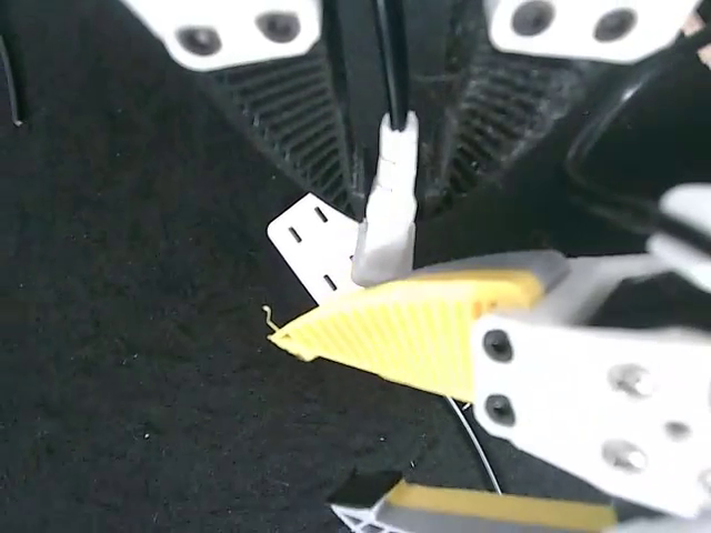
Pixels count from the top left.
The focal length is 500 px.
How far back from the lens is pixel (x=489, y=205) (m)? 0.194 m
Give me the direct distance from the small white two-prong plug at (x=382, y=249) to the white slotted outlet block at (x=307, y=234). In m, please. 0.066 m
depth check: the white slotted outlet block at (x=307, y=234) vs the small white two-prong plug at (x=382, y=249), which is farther the white slotted outlet block
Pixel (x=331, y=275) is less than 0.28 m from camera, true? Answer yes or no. yes
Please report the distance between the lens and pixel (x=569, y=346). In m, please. 0.067 m
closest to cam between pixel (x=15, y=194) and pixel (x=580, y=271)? pixel (x=580, y=271)
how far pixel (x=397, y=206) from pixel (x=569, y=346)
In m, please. 0.062 m
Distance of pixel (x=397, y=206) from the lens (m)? 0.121 m
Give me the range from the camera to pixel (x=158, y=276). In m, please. 0.206 m
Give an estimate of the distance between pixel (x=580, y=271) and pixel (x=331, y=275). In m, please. 0.111 m
